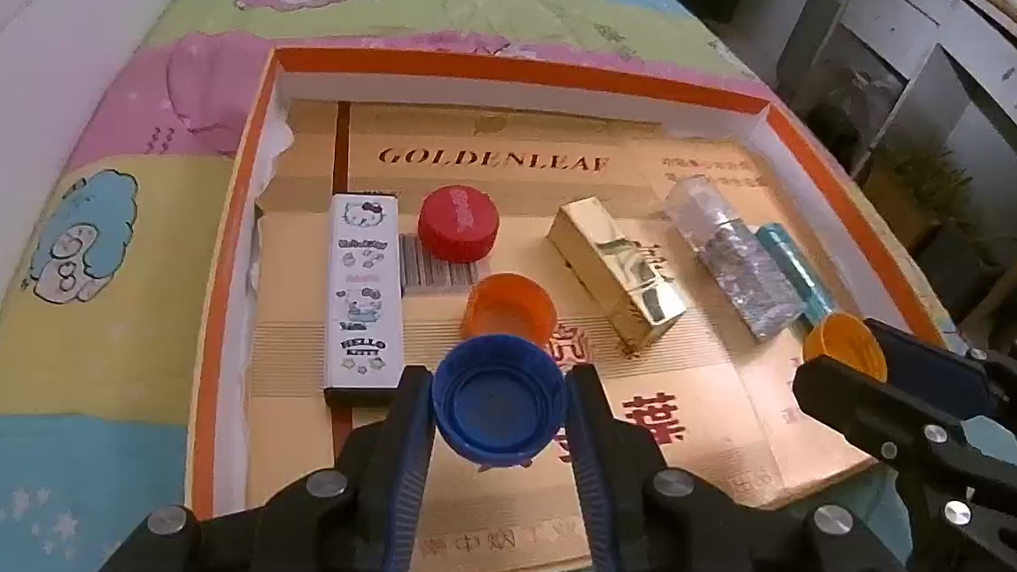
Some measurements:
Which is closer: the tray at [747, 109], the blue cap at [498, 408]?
That's the blue cap.
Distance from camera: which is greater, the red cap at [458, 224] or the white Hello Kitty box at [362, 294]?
The red cap sits farther back.
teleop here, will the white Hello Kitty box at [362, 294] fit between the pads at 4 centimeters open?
Yes
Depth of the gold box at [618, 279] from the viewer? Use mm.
188 millimeters.
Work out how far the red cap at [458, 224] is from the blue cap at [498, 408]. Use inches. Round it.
About 4 inches.
